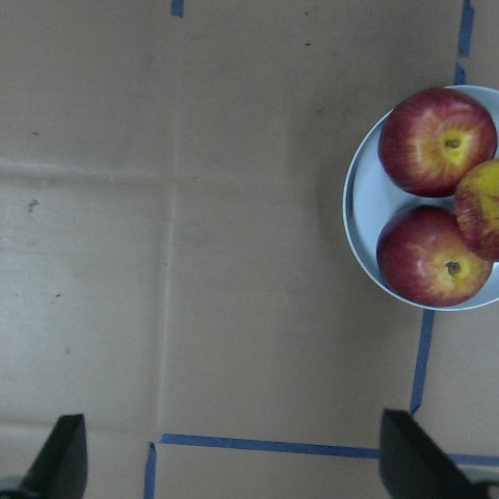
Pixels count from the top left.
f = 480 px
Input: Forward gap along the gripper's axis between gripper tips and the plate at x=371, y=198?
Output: The remaining forward travel before the fingers are even with the plate at x=371, y=198 is 24.7 cm.
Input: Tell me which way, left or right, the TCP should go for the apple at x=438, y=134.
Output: For alignment with the apple at x=438, y=134, the direction of travel is right.
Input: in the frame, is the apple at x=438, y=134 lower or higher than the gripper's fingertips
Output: In the frame, the apple at x=438, y=134 appears higher than the gripper's fingertips.
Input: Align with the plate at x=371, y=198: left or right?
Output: To line up with the plate at x=371, y=198, the gripper must shift right.
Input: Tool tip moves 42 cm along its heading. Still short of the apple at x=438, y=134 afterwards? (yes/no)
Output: No.
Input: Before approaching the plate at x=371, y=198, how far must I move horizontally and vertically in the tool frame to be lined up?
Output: Aligning the claw with the plate at x=371, y=198 in the gripper's own frame takes 13.4 cm to the right and 7.9 cm up.
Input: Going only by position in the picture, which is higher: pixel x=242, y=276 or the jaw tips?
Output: Pixel x=242, y=276 is higher in the picture.
